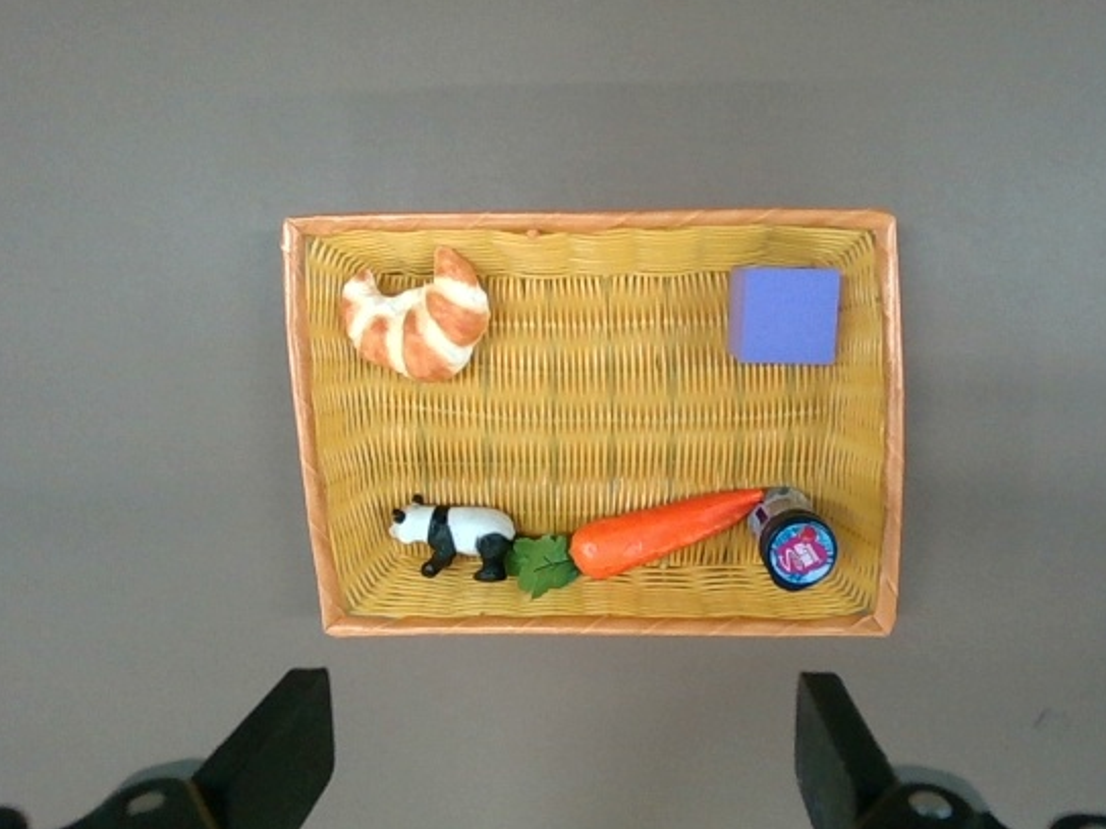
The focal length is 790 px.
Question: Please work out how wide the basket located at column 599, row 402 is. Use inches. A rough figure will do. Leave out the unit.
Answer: 11

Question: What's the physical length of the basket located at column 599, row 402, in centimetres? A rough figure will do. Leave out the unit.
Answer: 40

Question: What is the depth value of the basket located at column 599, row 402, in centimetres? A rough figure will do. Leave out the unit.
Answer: 58

